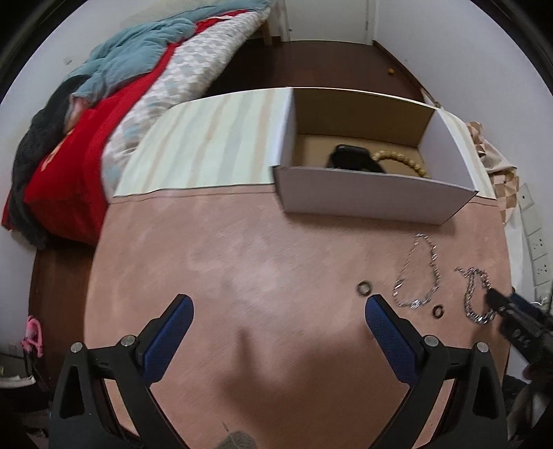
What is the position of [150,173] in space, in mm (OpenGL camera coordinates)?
(-184, 89, -258)

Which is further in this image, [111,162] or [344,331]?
[111,162]

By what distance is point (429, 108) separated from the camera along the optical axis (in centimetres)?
16.4

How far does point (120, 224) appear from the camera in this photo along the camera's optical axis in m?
0.231

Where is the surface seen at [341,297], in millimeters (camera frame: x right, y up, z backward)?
(54, -54, -171)

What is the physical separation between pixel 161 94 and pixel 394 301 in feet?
1.796

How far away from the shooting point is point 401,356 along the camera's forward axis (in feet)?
0.212

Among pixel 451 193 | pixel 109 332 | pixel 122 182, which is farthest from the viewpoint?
pixel 122 182

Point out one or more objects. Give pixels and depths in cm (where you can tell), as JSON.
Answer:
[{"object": "beaded bracelet", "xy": [405, 161]}, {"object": "white box", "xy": [373, 197], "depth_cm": 15.9}, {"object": "thin chain", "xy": [420, 273]}]

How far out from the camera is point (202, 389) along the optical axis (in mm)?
149

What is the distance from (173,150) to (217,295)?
22.5 centimetres

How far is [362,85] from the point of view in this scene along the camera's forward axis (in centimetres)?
100.3

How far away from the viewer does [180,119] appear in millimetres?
302

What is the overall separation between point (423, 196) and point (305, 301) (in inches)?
5.29

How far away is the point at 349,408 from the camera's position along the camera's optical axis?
0.426 feet

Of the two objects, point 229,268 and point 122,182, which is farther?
point 122,182

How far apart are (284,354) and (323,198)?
0.136m

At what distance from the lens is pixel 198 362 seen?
0.525ft
